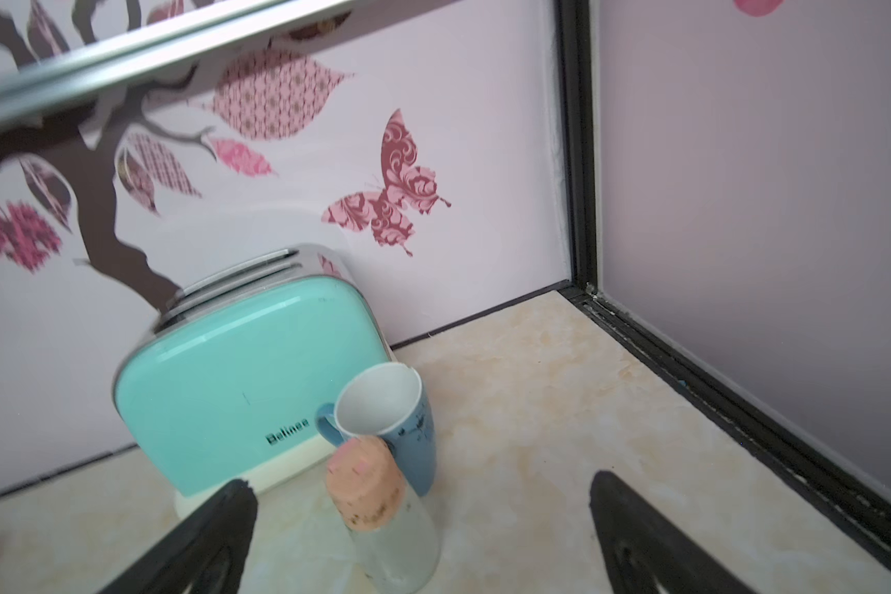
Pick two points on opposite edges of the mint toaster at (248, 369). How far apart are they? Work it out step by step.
Physical size ≈ 23.0 cm
Opposite edges: (202, 280), (301, 470)
Size in pixels = √((301 − 202)² + (470 − 280)²) = 214 px
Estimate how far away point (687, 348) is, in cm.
42.1
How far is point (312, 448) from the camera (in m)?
0.384
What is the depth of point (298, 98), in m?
0.440
